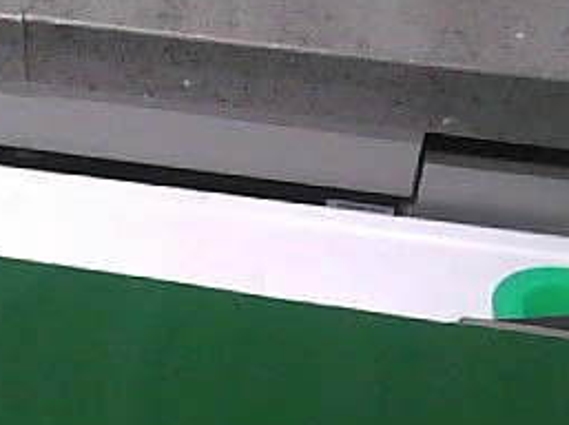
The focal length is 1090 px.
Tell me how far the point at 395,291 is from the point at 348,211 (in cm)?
7.4

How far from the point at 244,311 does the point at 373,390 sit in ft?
0.204

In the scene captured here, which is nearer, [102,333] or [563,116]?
[102,333]

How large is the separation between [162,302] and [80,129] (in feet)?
0.752

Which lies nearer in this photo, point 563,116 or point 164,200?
point 563,116

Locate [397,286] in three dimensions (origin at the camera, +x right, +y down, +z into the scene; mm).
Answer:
(58, 39, 574)

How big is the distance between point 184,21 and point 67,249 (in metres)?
0.140

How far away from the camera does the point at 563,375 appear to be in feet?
1.343

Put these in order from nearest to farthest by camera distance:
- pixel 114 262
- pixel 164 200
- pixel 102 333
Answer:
pixel 102 333 → pixel 114 262 → pixel 164 200

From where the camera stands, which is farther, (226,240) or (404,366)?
(226,240)

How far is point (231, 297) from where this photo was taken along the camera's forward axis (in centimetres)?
43.0

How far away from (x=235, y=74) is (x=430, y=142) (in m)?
0.116

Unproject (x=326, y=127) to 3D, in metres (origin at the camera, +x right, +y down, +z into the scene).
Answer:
(0.023, -0.046, 0.605)

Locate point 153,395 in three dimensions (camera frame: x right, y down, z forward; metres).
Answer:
(-0.046, 0.064, 0.379)

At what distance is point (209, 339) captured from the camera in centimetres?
40.6

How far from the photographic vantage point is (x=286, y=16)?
61.2 cm

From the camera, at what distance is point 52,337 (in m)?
0.399

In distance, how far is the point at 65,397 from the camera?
37.3 centimetres

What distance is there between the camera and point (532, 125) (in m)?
0.585

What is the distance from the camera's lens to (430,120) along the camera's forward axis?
590 mm

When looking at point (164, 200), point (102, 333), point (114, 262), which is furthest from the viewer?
point (164, 200)

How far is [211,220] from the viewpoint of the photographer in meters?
0.609

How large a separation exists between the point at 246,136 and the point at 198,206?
48 millimetres
